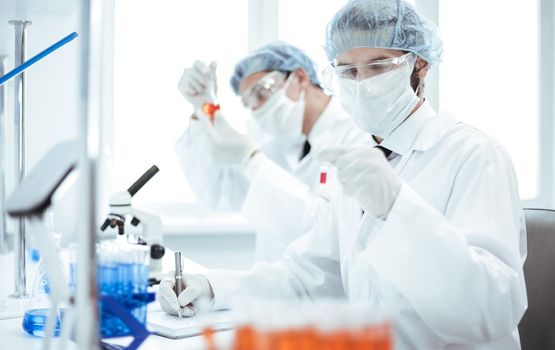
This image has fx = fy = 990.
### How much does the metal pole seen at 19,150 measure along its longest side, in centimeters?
About 63 cm

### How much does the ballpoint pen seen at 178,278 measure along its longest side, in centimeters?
About 13 cm

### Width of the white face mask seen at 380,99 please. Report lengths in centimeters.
About 15 cm

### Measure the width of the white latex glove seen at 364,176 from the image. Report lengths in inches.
About 4 in

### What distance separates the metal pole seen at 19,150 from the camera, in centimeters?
About 237 cm

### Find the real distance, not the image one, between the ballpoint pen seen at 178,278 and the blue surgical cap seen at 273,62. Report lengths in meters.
About 1.26 m

